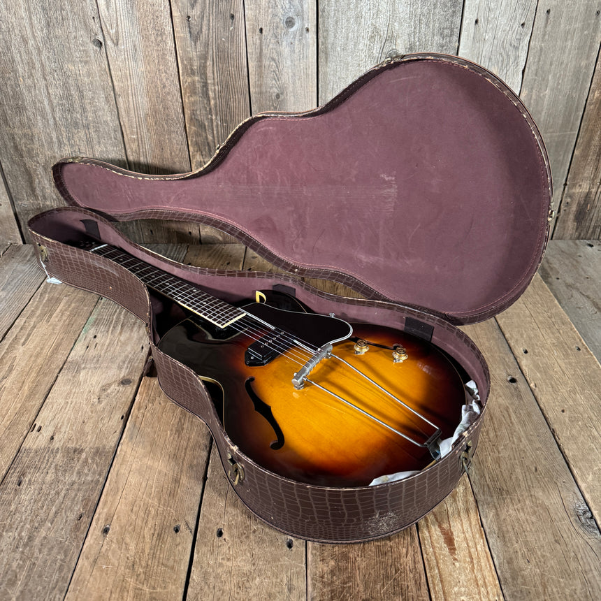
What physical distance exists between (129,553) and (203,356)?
39 cm

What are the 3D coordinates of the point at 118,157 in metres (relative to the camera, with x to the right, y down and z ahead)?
(-0.59, -0.47, 1.53)

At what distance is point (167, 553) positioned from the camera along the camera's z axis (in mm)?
800

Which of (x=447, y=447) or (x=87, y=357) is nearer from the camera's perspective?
(x=447, y=447)

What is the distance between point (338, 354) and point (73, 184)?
101 cm

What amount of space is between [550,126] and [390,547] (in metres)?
1.29

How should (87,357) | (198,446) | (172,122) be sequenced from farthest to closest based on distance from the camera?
(172,122)
(87,357)
(198,446)

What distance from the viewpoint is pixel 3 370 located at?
1.15m

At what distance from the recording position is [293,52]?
1.32 meters

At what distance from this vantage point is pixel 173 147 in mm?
1504

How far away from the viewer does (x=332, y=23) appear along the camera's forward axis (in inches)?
50.0

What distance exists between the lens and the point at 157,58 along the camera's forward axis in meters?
1.34

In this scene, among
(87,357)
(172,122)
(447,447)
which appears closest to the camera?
(447,447)

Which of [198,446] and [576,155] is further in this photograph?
[576,155]

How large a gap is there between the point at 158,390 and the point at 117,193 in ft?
2.07

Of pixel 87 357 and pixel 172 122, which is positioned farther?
pixel 172 122

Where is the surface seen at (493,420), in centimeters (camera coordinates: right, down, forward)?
(42, 26, 103)

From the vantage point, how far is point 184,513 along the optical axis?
0.86 m

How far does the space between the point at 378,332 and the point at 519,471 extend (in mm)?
395

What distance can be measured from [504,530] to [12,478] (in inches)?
36.6

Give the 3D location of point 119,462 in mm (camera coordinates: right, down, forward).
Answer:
(-365, 327, 944)

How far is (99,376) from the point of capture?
1142 mm

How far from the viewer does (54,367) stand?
1161mm
